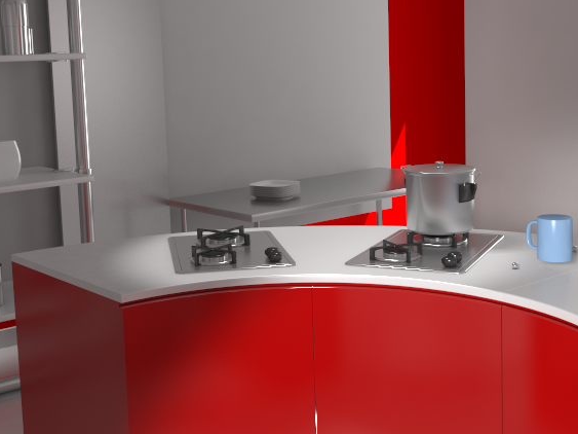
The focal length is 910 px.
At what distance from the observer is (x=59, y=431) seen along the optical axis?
94.8 inches

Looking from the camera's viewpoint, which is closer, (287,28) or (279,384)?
(279,384)

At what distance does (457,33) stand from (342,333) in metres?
4.71

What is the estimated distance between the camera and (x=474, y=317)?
6.67ft

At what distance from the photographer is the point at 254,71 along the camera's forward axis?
4983 mm

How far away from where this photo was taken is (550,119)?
6104 mm

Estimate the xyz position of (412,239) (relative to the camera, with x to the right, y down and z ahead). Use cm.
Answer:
(33, 6, 245)

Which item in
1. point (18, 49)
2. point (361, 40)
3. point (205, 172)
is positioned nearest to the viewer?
point (18, 49)

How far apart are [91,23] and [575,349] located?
3.09 metres

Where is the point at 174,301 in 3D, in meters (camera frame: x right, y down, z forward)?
(-0.27, 0.20, 2.12)

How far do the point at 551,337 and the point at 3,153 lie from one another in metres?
2.53

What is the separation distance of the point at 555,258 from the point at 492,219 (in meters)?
4.54

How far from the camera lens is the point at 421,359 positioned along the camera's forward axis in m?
2.14

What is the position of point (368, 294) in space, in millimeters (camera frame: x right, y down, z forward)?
(186, 181, 2160)

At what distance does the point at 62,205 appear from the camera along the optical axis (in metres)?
4.27

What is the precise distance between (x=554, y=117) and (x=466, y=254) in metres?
4.06

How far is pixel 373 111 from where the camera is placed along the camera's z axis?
5.61 meters

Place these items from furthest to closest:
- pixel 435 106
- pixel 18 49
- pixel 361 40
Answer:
pixel 435 106
pixel 361 40
pixel 18 49

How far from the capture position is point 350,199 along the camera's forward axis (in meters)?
4.51

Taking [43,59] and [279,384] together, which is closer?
[279,384]

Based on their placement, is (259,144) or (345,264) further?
(259,144)

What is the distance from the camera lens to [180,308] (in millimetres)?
2135

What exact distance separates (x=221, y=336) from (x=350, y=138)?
3.46 m
